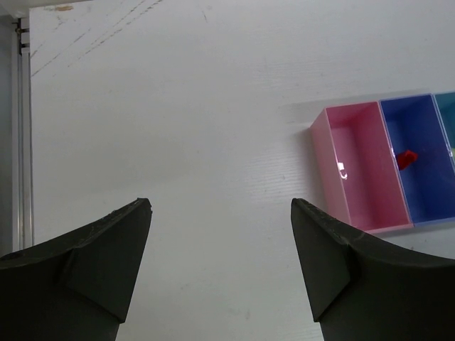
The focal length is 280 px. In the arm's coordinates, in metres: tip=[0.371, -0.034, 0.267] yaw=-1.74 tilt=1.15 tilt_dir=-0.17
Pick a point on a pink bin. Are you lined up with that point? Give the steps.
Pink bin: at (357, 165)
Where the gripper would land if lowered vertically: (223, 231)
Offset right in the image ≈ 0.201 m
Offset up in the image ≈ 0.096 m
Image right, in the arm's axes = (cos(yaw), sin(yaw)) = (cos(-1.74), sin(-1.74)) = (-0.168, -0.986)
Image up, in the arm's axes = (-sin(yaw), cos(yaw)) = (0.986, -0.168)
Move = offset right × image right + offset up × image up = 0.201 × (-0.168, -0.986) + 0.096 × (0.986, -0.168) = (0.061, -0.214) m
Goal = tip + move = (0.371, -0.034) + (0.061, -0.214) = (0.432, -0.248) m
Length of the move = √(0.061² + (-0.214)²) = 0.223 m
Lined up (within 0.02 m)? 0.223 ≥ 0.02, so no
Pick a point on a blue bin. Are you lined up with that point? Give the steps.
Blue bin: at (413, 120)
Where the gripper would land if lowered vertically: (223, 231)
Offset right in the image ≈ 0.275 m
Offset up in the image ≈ 0.155 m
Image right, in the arm's axes = (cos(yaw), sin(yaw)) = (cos(-1.74), sin(-1.74)) = (-0.168, -0.986)
Image up, in the arm's axes = (-sin(yaw), cos(yaw)) = (0.986, -0.168)
Move = offset right × image right + offset up × image up = 0.275 × (-0.168, -0.986) + 0.155 × (0.986, -0.168) = (0.107, -0.297) m
Goal = tip + move = (0.371, -0.034) + (0.107, -0.297) = (0.478, -0.331) m
Length of the move = √(0.107² + (-0.297)²) = 0.316 m
Lined up (within 0.02 m)? 0.316 ≥ 0.02, so no
